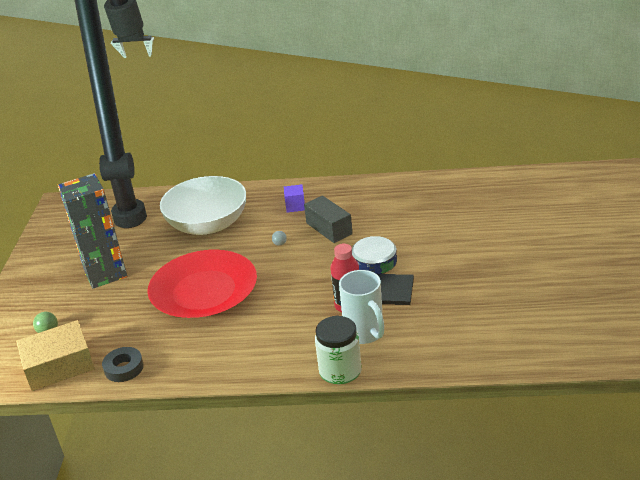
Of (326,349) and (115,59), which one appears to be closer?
(326,349)

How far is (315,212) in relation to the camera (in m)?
1.78

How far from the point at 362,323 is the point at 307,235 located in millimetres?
353

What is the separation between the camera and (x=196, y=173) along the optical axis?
382.3 centimetres

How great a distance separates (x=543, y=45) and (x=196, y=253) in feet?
9.11

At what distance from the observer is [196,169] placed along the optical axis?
385.1 centimetres

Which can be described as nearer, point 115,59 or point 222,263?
point 222,263

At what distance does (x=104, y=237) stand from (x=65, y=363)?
10.85 inches

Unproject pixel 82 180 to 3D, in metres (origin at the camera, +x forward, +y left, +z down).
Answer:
(1.653, 0.440, -0.110)

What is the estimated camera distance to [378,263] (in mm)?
1649

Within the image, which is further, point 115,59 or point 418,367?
point 115,59

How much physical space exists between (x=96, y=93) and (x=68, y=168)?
2.31m

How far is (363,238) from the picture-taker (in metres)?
1.71

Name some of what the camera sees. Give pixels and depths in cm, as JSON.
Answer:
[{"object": "box", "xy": [54, 355], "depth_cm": 149.0}, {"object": "jar", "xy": [338, 350], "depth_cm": 139.7}]

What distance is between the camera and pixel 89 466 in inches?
99.65

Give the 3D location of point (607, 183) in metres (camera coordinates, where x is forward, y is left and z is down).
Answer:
(1.850, -0.596, -0.117)

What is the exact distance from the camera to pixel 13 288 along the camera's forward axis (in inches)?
68.55

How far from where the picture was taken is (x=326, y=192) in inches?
75.67
